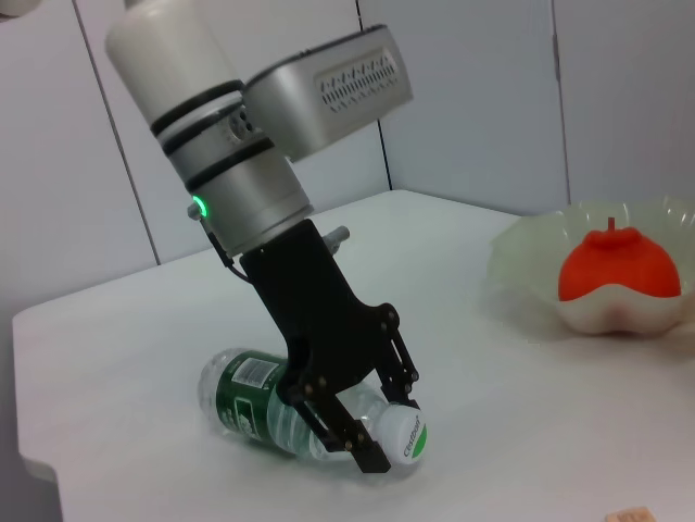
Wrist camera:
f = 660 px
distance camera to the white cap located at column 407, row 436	0.391m
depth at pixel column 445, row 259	0.754m
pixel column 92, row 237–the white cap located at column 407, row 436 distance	0.652m
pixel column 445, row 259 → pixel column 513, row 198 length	0.162m
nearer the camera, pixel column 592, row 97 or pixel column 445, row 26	Pixel column 592, row 97
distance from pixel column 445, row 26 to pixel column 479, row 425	0.577m
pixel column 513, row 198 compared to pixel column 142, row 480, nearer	Pixel column 142, row 480
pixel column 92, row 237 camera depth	0.898m
